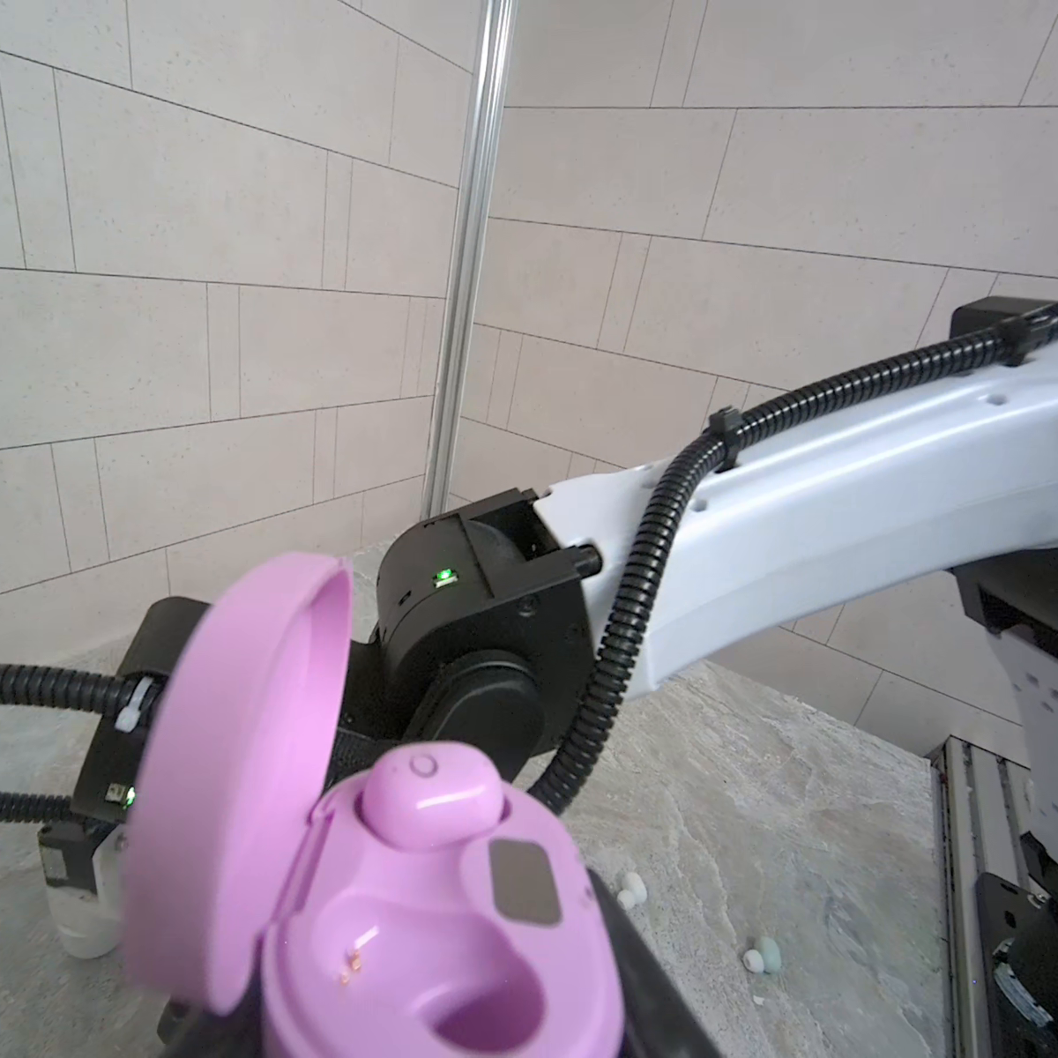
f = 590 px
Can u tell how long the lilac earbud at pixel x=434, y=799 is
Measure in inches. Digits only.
0.8
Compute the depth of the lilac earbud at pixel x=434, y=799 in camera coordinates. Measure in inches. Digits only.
3.4
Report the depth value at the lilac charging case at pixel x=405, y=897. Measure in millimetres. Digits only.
74
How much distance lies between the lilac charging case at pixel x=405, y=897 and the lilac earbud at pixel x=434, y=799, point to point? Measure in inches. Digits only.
0.5
